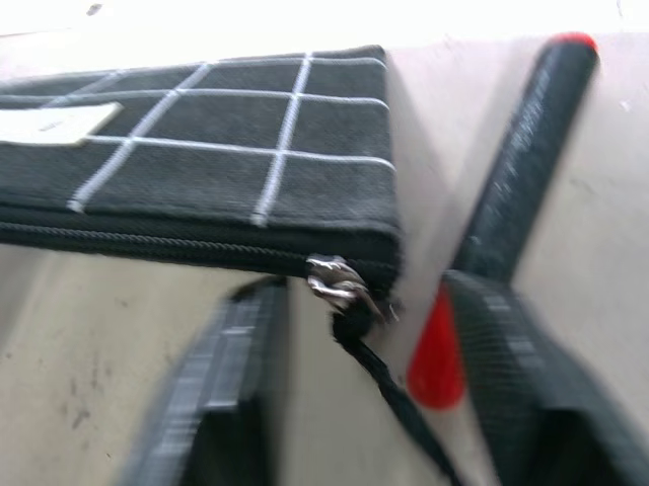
Q1. camera distance: the red marker located at (x=528, y=161) less than point (x=390, y=45)? (Y/N)
A1. Y

Q2. Which is closest to the camera between point (x=462, y=159) and point (x=390, y=64)?
A2. In this photo, of point (x=462, y=159) and point (x=390, y=64), the one closer to the camera is point (x=462, y=159).

Q3. how much farther is point (x=85, y=108) compared to point (x=137, y=141)
A3. From the viewpoint, point (x=85, y=108) is farther than point (x=137, y=141) by approximately 2.2 cm.

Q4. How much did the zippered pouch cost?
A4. I can't tell its price from the photo.

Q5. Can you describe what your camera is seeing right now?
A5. A dark zippered pouch with a white grid pattern and a black and red marker-like stick lie on a pale, scuffed surface, with my blurry gripper fingers in the foreground.

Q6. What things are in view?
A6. A zippered pouch, a marker-like stick, gripper fingers and a pale surface.

